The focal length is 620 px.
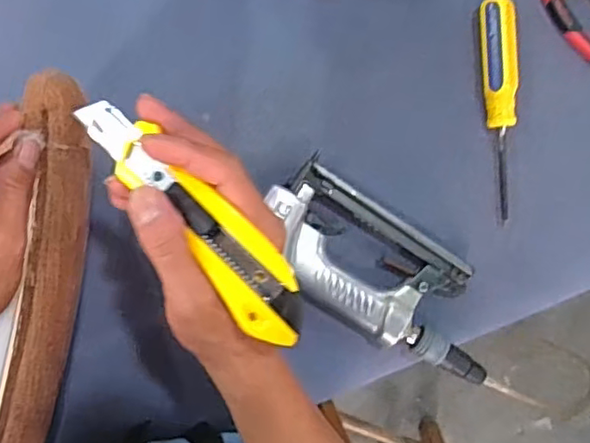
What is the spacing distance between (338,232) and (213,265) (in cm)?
27.3

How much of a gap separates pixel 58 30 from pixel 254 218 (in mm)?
388

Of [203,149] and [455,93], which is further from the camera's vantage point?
[455,93]

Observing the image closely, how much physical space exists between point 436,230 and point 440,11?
201mm

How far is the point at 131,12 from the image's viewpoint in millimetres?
569

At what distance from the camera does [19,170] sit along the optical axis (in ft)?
1.130

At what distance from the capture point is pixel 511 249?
58.3 cm

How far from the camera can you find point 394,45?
578 mm

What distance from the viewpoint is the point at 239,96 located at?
57.0 centimetres

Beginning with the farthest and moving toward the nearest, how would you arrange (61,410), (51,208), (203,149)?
(61,410) > (51,208) > (203,149)

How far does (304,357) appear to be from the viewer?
0.598m

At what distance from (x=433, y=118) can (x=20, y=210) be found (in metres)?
0.385

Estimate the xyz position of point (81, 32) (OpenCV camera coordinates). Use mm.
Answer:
(-207, -182, 581)

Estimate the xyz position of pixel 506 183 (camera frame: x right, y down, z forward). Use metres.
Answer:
(0.189, -0.035, 0.567)

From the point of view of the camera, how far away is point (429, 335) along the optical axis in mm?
554

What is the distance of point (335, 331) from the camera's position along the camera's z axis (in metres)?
0.590

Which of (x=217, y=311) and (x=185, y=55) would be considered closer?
(x=217, y=311)

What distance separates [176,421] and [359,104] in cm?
34.3

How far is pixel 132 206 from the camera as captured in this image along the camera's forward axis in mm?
302

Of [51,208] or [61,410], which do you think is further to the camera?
[61,410]

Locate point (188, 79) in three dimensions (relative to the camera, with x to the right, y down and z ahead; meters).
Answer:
(-0.100, -0.131, 0.563)

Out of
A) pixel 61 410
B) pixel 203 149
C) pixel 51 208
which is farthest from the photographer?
pixel 61 410

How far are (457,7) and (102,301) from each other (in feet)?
1.384
